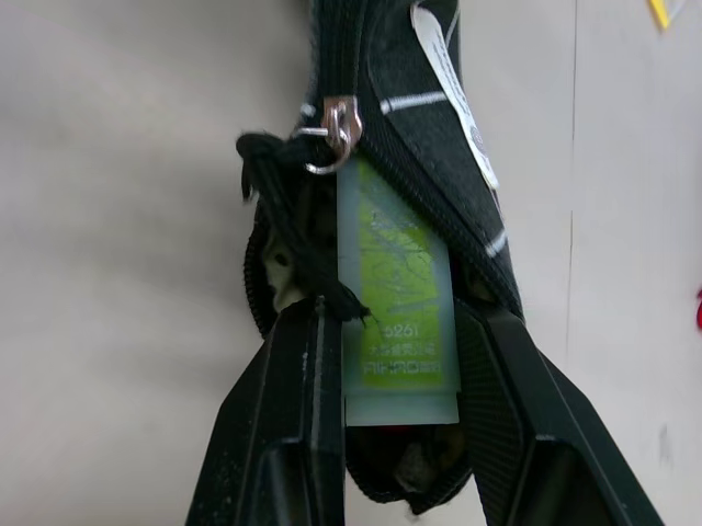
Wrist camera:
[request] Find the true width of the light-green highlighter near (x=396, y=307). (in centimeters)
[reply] 1.9 cm.
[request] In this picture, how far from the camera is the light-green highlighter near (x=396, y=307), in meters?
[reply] 0.085 m.
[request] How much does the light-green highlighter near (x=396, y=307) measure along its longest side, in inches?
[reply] 1.8 in.
